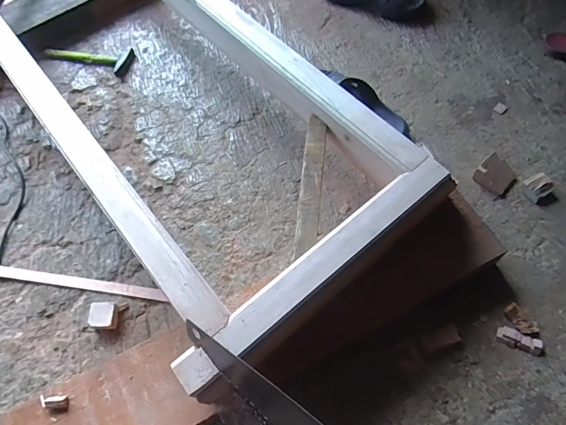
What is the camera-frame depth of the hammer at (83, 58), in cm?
101.1
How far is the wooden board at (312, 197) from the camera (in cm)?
66.1
